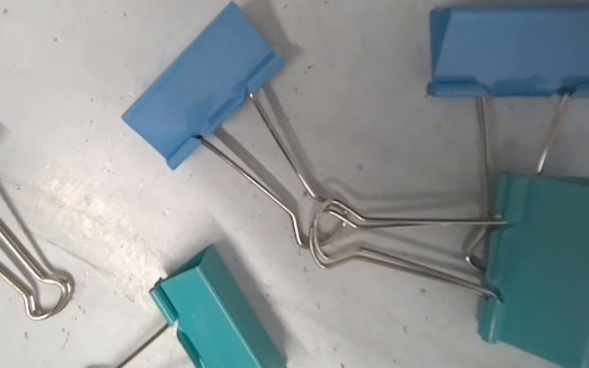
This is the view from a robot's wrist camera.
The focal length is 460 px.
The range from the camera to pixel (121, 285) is 172 mm.
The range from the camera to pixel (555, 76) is 155 mm.
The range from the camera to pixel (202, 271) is 155 mm.
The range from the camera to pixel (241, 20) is 143 mm.
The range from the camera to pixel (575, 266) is 159 mm.
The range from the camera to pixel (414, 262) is 171 mm.
